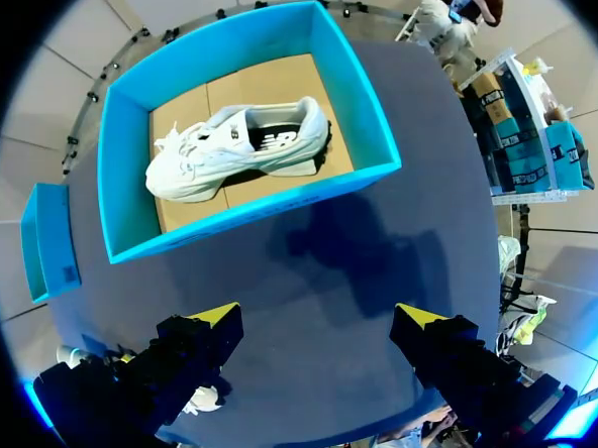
Which is closer: pixel (318, 159), the white shoe at (238, 144)?
Answer: the white shoe at (238, 144)
Is distance camera to pixel (234, 323) smaller than 0.07 m? Yes or no?
Answer: no
More than 2 m between the camera and pixel (446, 72)? Yes or no?
Answer: no
